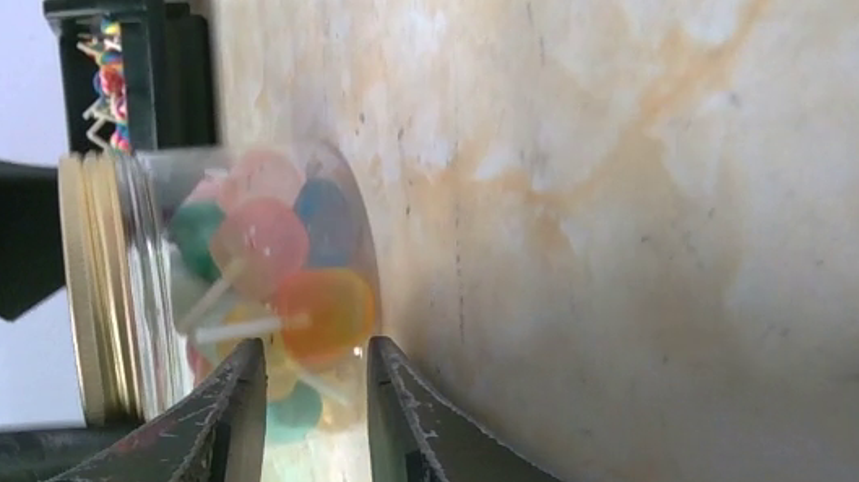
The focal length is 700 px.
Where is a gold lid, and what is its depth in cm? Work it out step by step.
Location: (90, 197)
Endpoints: (82, 156), (116, 417)
Size in pixels = √((116 − 82)² + (417 − 156)²) = 263 px
Actual size ≈ 5.8 cm
Depth = focal length × actual size / size in pixels = 700 × 5.8 / 263 = 15.4 cm
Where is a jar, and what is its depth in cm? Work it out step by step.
Location: (218, 245)
Endpoints: (71, 304), (377, 287)
Size in pixels = √((377 − 71)² + (304 − 287)²) = 306 px
Actual size ≈ 6.6 cm
Depth = focal length × actual size / size in pixels = 700 × 6.6 / 306 = 15.1 cm
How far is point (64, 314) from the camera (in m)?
0.72
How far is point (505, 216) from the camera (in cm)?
10.7
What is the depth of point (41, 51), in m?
0.72
